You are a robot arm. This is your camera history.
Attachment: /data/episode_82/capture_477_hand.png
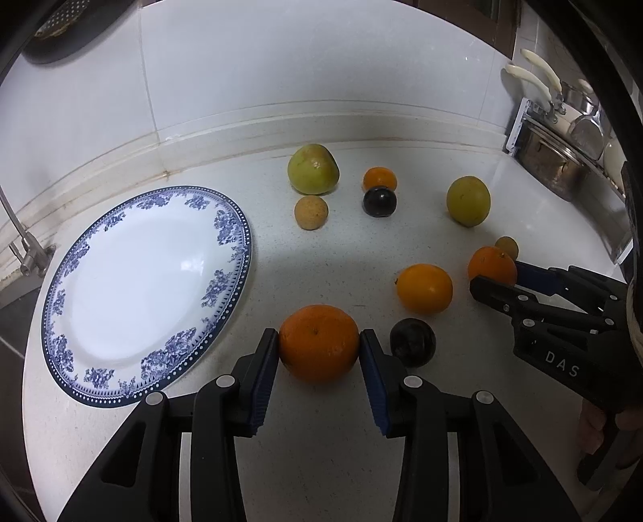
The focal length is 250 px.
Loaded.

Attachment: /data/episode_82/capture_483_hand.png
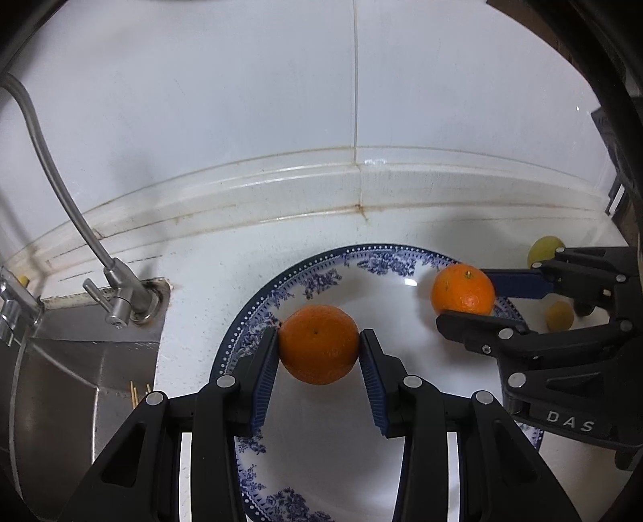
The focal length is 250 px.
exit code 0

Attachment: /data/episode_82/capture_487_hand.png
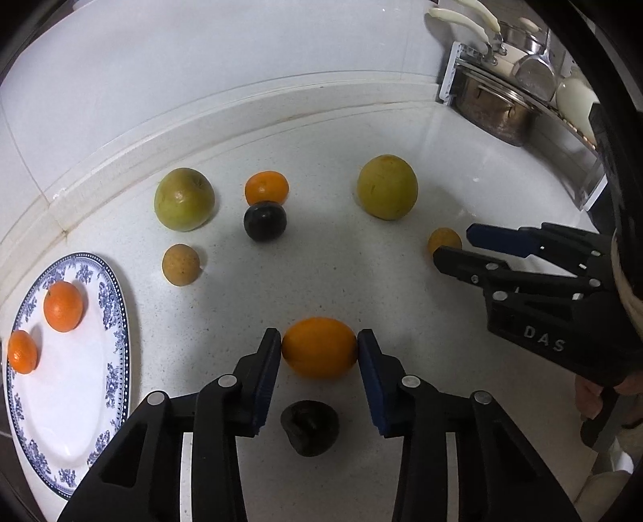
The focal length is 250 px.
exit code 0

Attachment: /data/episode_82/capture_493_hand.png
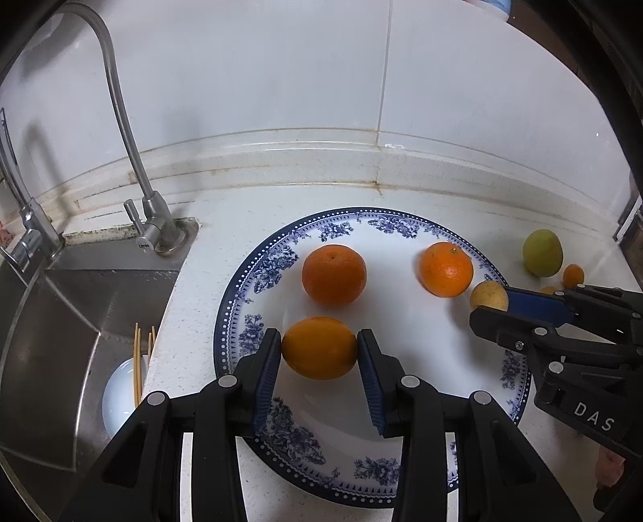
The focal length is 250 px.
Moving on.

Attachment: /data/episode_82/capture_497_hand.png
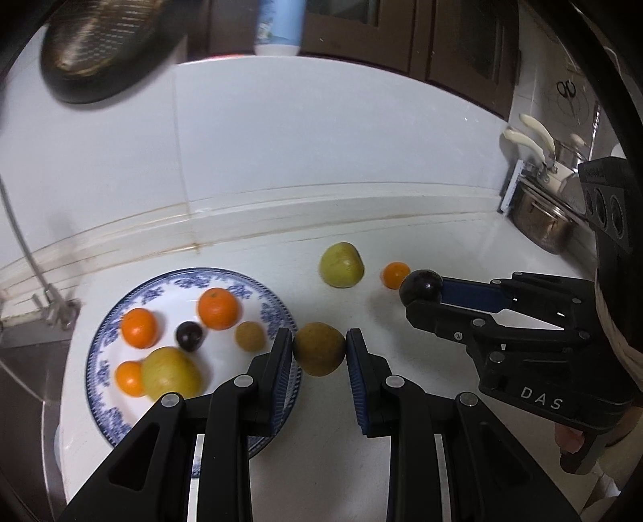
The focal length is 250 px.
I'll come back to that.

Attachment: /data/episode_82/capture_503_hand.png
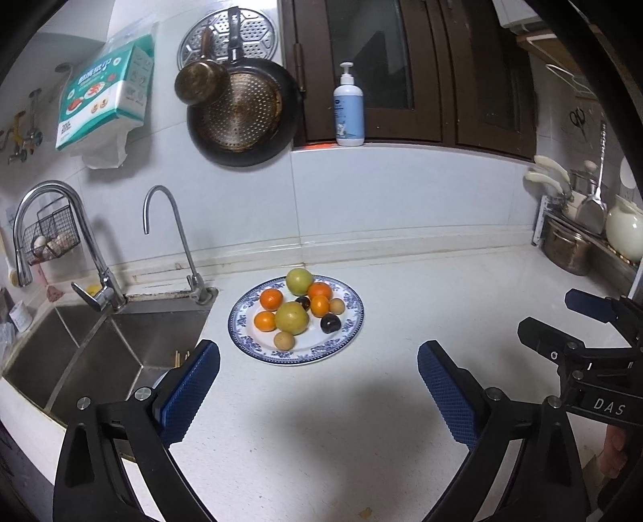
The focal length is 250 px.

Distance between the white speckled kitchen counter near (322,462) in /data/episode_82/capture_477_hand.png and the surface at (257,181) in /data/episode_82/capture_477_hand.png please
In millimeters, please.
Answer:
254 millimeters.
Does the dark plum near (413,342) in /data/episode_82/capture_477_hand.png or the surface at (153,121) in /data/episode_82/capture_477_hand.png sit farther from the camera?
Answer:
The surface at (153,121) in /data/episode_82/capture_477_hand.png.
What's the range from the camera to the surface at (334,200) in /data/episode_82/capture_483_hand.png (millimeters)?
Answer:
232 millimeters.
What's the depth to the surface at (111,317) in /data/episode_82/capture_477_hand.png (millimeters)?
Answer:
134 millimeters.
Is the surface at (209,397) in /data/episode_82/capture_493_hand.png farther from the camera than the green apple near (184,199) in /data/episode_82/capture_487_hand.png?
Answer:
No.
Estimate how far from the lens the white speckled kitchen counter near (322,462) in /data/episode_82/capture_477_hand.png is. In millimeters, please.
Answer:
97 millimeters.
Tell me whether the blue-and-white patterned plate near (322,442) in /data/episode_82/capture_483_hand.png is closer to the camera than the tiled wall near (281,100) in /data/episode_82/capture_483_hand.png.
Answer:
Yes.
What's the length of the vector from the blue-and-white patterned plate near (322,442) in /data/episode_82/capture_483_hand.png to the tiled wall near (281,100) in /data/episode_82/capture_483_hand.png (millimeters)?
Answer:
239 millimeters.
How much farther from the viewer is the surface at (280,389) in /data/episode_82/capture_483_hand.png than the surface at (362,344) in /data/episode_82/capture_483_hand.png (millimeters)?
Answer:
24 millimeters.
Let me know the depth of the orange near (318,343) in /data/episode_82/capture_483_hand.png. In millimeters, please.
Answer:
101 millimeters.
